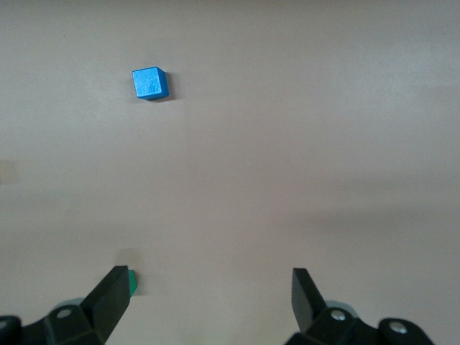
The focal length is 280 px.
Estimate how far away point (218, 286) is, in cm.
63.0
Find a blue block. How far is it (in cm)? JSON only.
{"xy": [150, 83], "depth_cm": 50.6}
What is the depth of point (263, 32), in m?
0.529
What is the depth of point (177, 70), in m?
0.547
